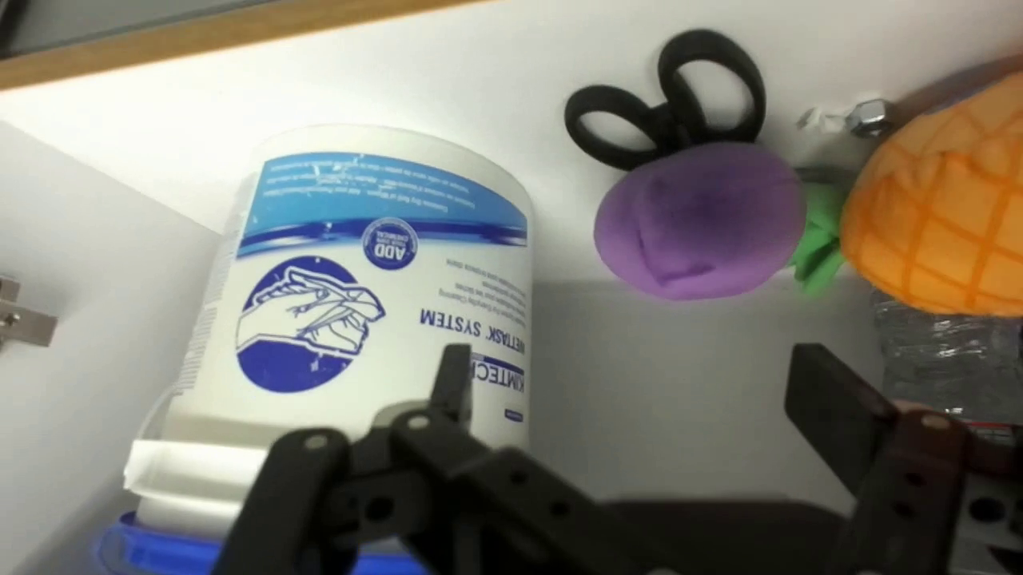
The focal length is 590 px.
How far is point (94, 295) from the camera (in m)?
0.339
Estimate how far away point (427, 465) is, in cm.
10.3
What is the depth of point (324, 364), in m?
0.231
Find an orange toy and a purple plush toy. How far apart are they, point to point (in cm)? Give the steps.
Orange toy: pixel (932, 216), depth: about 19.2 cm
Purple plush toy: pixel (701, 216), depth: about 21.5 cm
Offset in the image plane: about 6.8 cm
Depth offset = 21.5 - 19.2 = 2.3 cm
Distance = sqrt(offset in the image plane^2 + depth offset^2) = sqrt(6.8^2 + 2.3^2) = 7.2 cm
